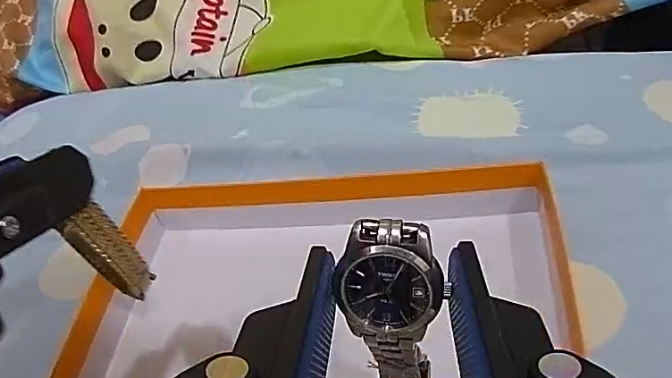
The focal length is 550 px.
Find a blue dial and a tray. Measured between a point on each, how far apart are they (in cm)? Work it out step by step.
Blue dial: pixel (387, 286), depth ≈ 11.1 cm
Tray: pixel (336, 191), depth ≈ 26.4 cm
Offset in the image plane ≈ 2.6 cm
Depth offset = 26.4 - 11.1 = 15.3 cm
Total distance = √(offset in the image plane² + depth offset²) = √(2.6² + 15.3²) = 15.5 cm
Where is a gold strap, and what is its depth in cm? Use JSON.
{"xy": [108, 254], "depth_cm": 15.2}
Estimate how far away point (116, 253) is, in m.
0.155
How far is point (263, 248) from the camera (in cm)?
26.9
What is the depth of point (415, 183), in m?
0.258
